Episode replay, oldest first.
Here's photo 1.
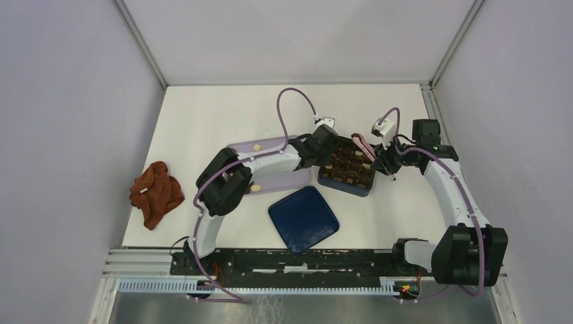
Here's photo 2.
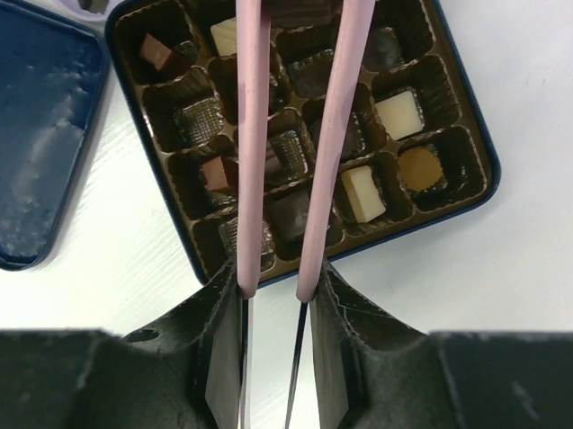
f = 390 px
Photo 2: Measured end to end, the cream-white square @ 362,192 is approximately 3.3 cm.
